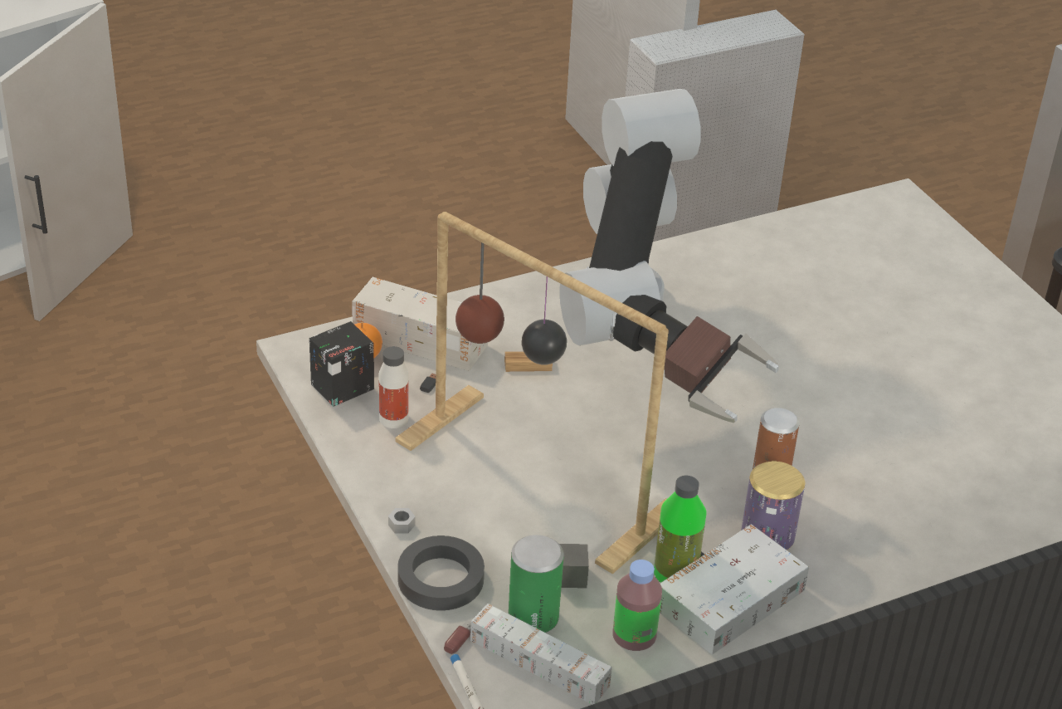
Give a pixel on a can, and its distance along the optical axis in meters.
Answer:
(536,581), 2.256 meters

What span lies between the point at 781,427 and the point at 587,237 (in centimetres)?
206.1

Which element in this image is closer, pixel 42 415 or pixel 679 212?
pixel 42 415

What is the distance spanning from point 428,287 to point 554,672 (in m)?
2.130

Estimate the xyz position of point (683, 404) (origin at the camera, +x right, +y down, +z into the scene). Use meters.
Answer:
(0.227, 0.075, 2.692)

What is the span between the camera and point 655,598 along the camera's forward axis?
2.262 meters

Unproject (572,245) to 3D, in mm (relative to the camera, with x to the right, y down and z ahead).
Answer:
(103, -268, 4443)

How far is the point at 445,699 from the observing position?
130.26 inches

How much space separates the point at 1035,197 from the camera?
3914 mm

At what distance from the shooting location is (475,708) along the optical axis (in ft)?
7.257

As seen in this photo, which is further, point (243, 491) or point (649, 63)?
point (649, 63)

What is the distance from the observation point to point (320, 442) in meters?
2.593

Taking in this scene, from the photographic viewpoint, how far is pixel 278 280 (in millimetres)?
4281

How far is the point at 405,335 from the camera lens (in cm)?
274.0

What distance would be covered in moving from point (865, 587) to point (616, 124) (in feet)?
2.435

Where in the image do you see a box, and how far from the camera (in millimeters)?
(412, 322), 2718 millimeters

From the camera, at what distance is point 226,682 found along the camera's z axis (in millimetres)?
3317

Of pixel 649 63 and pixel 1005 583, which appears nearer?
pixel 1005 583

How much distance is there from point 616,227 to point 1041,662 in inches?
32.33
